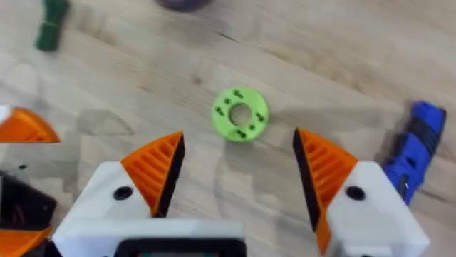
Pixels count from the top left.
Work out how far the lime green disc is from the camera's viewpoint. (in cm)
40.9 centimetres.
How wide is the lime green disc where the fingers would close on it? (in cm)
8.9 centimetres.
